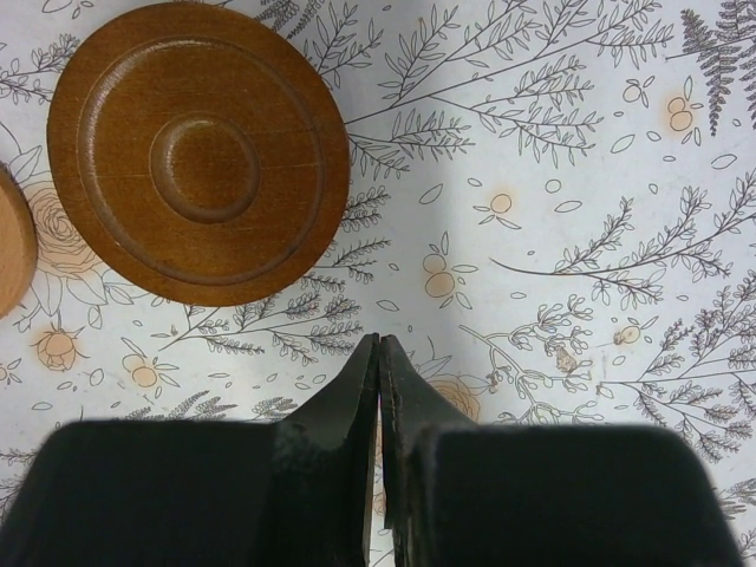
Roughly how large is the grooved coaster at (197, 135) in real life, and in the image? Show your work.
True size ≈ 10.7 cm
Opposite edges: (110, 264), (286, 43)
Size in pixels = √((286 - 110)² + (264 - 43)²) = 283 px
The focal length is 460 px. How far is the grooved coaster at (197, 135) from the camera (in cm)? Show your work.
Distance = focal length × true size / size in pixels = 460 × 10.7 / 283 = 17.4 cm
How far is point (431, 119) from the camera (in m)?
0.179
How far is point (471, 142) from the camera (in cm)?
18.3
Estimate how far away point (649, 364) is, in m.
0.219
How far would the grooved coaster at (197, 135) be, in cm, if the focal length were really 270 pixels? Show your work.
Distance = focal length × true size / size in pixels = 270 × 10.7 / 283 = 10.2 cm
